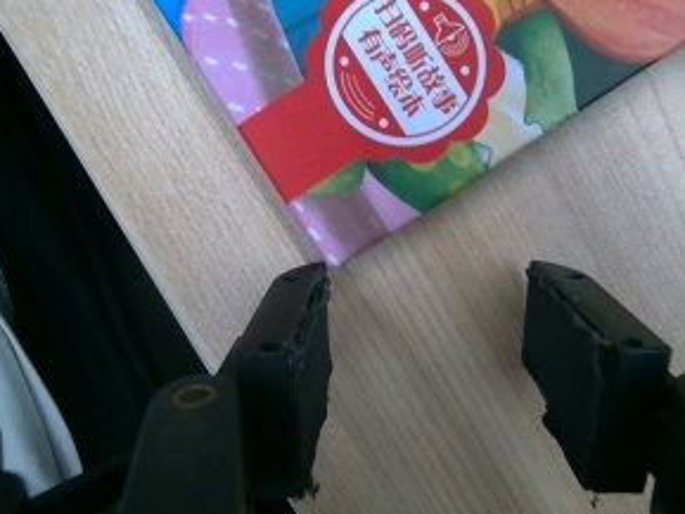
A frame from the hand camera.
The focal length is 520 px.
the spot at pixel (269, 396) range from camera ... 7 cm
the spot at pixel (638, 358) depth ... 6 cm
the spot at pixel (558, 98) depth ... 10 cm
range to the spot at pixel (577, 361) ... 7 cm
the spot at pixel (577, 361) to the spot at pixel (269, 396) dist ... 4 cm
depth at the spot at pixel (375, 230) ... 11 cm
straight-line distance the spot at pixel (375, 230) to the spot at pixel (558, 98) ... 5 cm
